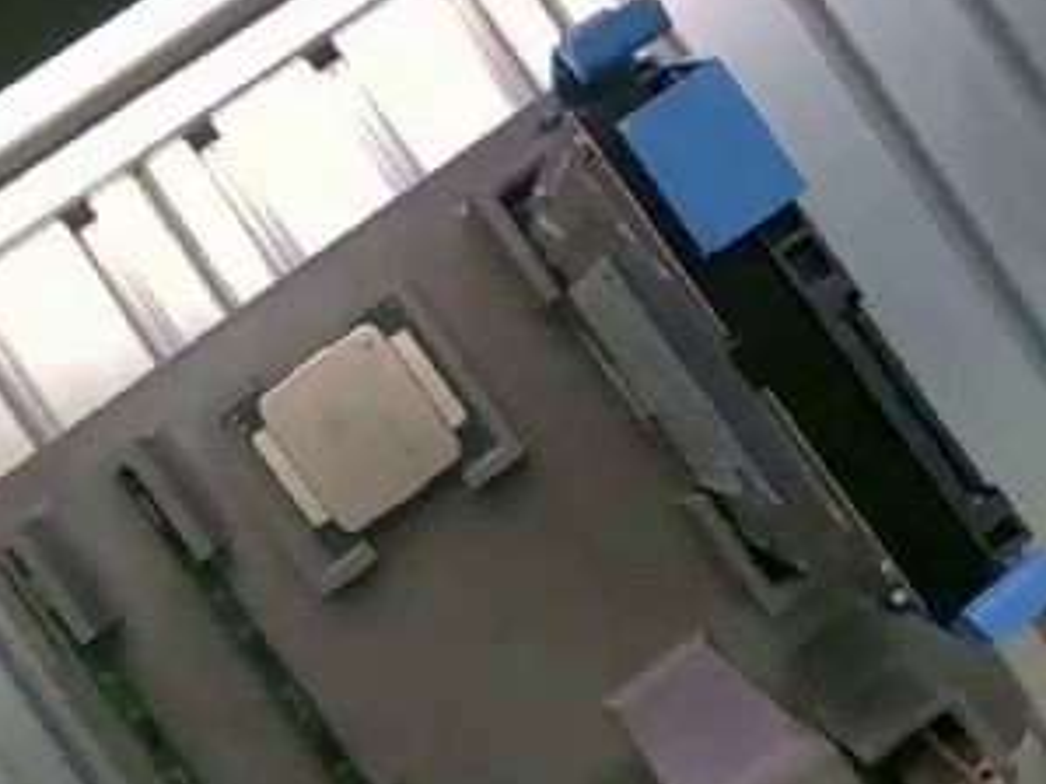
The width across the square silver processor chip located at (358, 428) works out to 0.048 meters.
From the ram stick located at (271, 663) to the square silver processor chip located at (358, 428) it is 0.067 meters.
